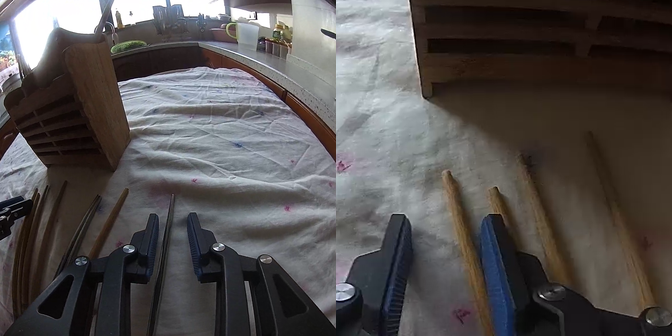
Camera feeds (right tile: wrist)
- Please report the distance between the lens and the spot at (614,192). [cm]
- 15.3 cm
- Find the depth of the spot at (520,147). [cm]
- 15.9 cm
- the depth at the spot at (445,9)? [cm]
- 12.6 cm
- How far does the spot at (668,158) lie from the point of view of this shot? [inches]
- 6.6 in
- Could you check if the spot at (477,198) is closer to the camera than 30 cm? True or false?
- True
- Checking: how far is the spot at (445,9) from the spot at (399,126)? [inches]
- 2.3 in
